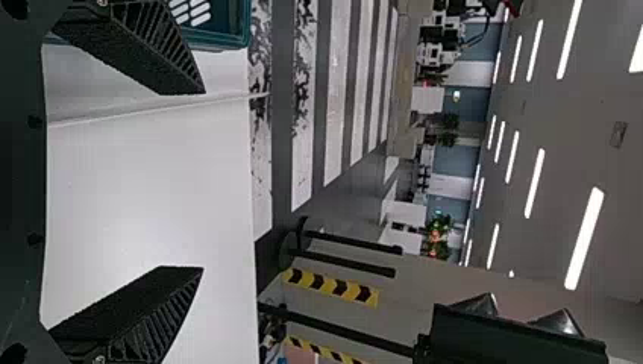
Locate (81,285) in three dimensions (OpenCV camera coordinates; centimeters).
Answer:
(-26.9, 11.8, 36.5)

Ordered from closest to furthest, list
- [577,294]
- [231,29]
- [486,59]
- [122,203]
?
1. [231,29]
2. [122,203]
3. [577,294]
4. [486,59]

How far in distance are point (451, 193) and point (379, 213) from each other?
8.217 metres

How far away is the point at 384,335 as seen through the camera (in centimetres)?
252.1

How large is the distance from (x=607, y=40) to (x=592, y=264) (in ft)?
8.627

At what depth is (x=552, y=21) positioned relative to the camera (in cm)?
613.3

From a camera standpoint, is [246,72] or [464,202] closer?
[246,72]

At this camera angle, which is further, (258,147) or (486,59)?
(486,59)

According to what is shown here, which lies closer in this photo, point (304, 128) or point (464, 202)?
point (304, 128)

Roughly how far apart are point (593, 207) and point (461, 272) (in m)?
1.856

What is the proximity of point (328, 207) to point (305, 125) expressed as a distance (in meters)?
1.167

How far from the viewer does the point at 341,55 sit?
130.62 inches

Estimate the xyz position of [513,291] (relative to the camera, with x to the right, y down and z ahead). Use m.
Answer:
(1.534, 0.894, 2.612)

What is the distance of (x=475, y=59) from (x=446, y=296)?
12802 millimetres

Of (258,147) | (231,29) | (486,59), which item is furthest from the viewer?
(486,59)

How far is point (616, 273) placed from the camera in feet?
9.546

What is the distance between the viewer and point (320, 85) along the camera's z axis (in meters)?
2.924

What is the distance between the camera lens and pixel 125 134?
389 millimetres

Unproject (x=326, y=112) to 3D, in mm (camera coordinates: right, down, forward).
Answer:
(49, -648, 3160)

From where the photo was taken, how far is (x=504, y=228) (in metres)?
7.533

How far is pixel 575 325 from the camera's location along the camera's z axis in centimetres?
161.3

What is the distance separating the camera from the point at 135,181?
412 millimetres

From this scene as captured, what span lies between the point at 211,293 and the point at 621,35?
4883 mm
